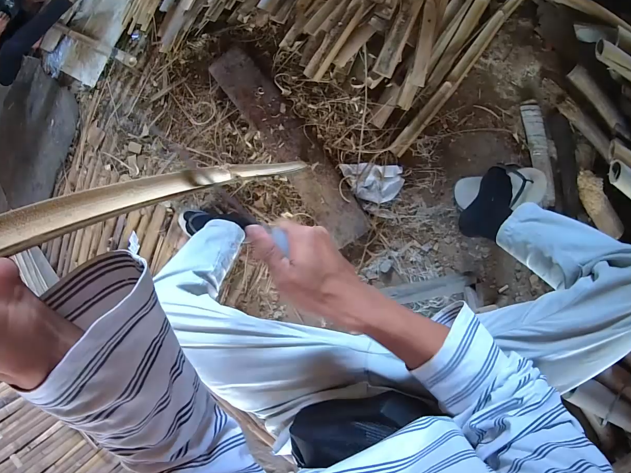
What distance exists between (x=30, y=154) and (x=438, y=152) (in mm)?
1770

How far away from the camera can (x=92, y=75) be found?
0.967 m

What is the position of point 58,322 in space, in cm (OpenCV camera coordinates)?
(-14.7, 4.8, 13.6)

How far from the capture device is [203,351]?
1.500ft

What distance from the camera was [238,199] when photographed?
36.34 inches

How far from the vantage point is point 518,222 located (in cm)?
49.3

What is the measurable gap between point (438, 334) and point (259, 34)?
92.0cm

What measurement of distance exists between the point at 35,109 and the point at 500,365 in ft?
6.369

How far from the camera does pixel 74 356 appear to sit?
0.121 meters

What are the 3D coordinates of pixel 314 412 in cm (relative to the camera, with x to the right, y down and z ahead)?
(0.5, 23.3, 38.2)

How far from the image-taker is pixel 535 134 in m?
0.639

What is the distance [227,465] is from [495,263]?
757mm

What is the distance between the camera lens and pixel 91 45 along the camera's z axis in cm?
95.5

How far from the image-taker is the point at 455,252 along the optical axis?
0.774 meters

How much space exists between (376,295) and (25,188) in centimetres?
173.3

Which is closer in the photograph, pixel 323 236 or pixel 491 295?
pixel 323 236

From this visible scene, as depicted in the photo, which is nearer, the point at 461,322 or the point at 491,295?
the point at 461,322

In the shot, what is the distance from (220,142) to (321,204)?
36.0 centimetres

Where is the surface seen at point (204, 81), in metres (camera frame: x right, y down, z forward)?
(-0.338, -0.513, 0.909)

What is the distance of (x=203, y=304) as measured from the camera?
50.7 centimetres
